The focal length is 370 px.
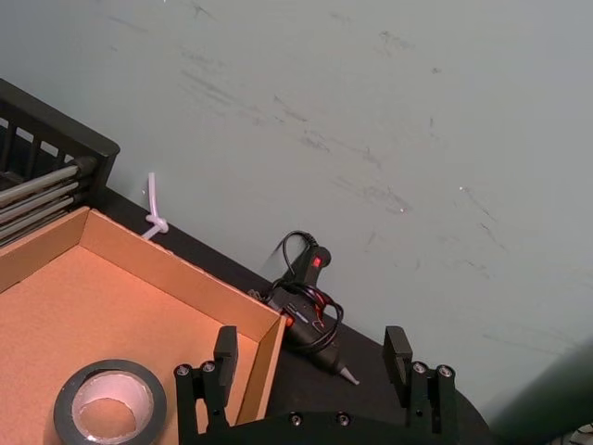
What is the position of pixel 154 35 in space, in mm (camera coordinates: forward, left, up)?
(359, 143, 191)

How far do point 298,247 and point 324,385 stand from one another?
0.496 feet

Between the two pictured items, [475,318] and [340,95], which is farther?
[475,318]

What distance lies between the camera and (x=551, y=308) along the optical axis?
1.362 feet

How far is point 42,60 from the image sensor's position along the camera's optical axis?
38.6cm

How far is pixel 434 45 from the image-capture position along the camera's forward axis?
0.329 metres

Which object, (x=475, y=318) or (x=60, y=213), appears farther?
(x=475, y=318)

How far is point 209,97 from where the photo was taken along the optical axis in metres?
0.373

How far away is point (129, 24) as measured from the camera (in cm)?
35.8

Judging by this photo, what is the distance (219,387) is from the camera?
148 millimetres

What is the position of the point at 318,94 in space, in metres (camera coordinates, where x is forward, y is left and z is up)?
(0.358, -0.019, 0.131)

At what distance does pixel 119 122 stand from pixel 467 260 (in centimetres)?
41.3

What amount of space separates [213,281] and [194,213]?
4.98 inches

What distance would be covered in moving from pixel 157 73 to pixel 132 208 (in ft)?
0.486

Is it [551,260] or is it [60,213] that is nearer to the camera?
[60,213]

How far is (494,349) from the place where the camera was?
447mm

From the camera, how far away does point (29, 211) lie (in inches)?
9.93

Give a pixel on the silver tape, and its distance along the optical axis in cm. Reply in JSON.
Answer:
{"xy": [110, 408], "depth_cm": 22.8}
